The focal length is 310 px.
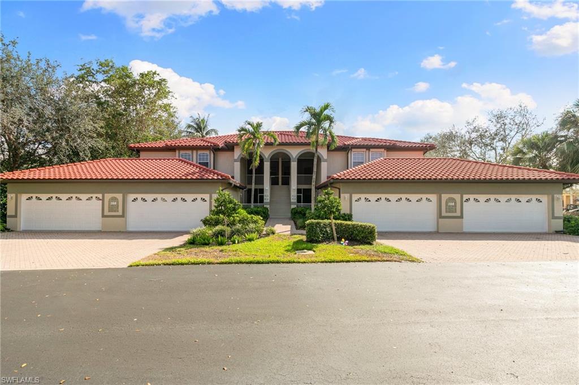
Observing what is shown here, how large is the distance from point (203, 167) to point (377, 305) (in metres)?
15.0

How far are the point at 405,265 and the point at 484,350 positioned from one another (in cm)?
488

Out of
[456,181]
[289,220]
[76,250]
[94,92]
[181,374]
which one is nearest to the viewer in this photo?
[181,374]

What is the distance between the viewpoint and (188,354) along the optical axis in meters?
3.64

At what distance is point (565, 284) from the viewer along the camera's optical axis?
670 cm

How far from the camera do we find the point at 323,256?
31.2 feet

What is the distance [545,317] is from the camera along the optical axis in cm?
481

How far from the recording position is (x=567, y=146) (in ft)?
59.5

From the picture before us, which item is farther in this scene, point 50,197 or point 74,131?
point 74,131

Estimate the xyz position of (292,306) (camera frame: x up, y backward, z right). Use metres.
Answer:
(-1.96, -5.28, 0.04)

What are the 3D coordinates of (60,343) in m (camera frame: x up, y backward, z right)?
(-1.92, -3.91, -2.92)

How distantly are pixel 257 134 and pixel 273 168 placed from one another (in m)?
8.07

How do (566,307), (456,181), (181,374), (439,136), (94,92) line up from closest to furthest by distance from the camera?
(181,374), (566,307), (456,181), (94,92), (439,136)

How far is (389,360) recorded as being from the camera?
3.50 meters

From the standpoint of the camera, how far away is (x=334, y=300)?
18.5 feet

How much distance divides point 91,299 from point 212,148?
1934 cm

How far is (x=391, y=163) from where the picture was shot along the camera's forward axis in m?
18.6

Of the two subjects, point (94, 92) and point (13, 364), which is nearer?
point (13, 364)

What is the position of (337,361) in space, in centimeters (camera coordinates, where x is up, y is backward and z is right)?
(-192, -348, 55)

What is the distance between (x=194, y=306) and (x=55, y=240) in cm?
1165

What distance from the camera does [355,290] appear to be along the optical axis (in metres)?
6.25

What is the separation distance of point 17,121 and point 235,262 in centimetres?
2011

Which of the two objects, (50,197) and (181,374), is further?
(50,197)
